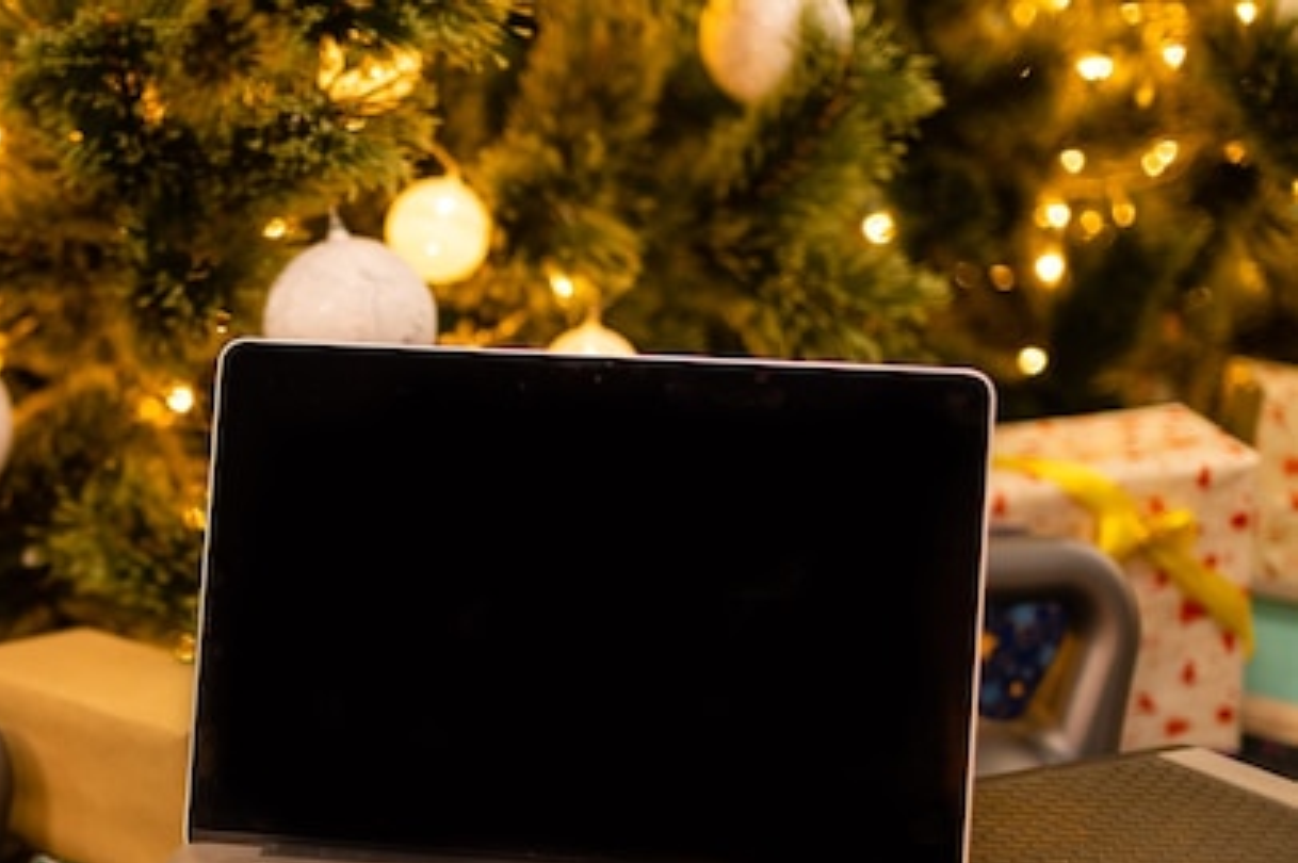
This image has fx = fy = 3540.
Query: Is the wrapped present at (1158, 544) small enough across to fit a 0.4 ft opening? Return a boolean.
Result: false
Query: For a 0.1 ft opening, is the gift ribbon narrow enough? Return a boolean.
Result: false
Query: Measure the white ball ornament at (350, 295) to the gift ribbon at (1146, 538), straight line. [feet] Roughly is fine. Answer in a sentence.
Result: From the white ball ornament at (350, 295) to the gift ribbon at (1146, 538) it is 2 ft.
